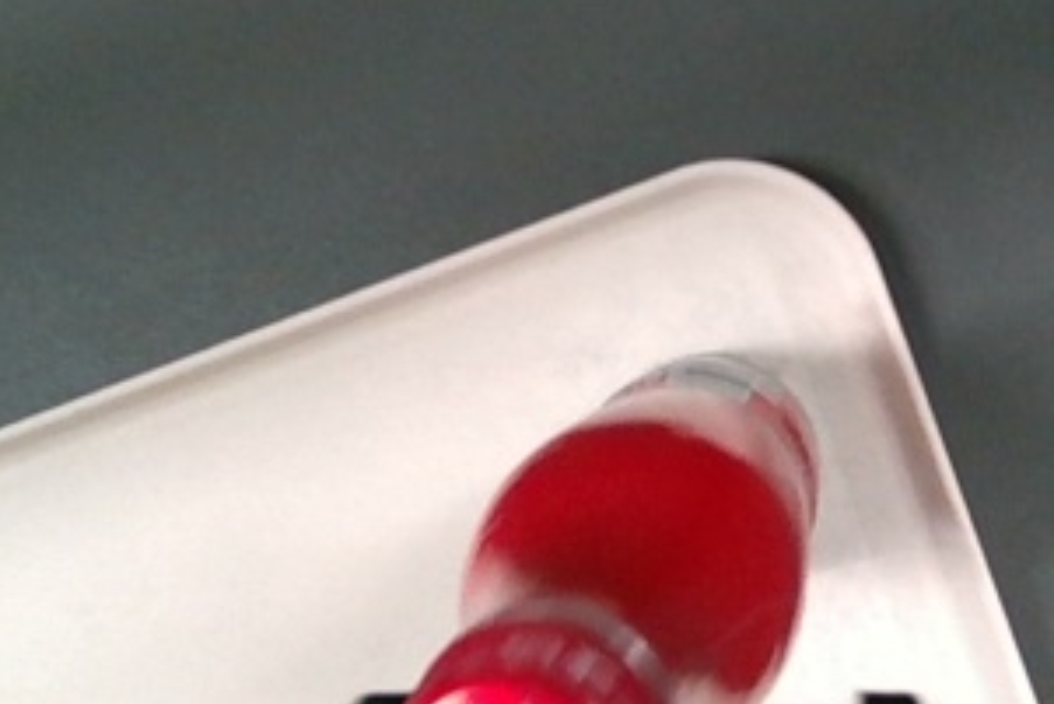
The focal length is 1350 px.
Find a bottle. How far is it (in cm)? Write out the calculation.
Location: (639, 558)
Edge pixels: (467, 575), (753, 699)
Apparent size = √((753 − 467)² + (699 − 575)²) = 312 px
Real size ≈ 4.0 cm
Distance = focal length × real size ÷ apparent size = 1350 × 4.0 ÷ 312 = 17.3 cm
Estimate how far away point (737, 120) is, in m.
0.305
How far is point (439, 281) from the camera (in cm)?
31.2
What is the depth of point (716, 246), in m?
0.305
